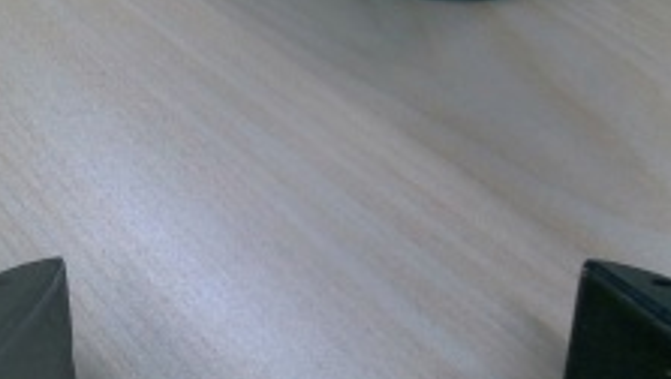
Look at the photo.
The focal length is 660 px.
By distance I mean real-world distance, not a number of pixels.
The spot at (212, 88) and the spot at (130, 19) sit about 2.8 cm from each other.
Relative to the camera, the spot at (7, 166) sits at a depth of 11.9 cm.
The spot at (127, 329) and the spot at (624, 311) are 7.2 cm apart.
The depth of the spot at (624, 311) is 7.9 cm.
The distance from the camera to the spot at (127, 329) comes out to 10.3 cm.
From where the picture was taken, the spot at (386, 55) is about 14.3 cm away.
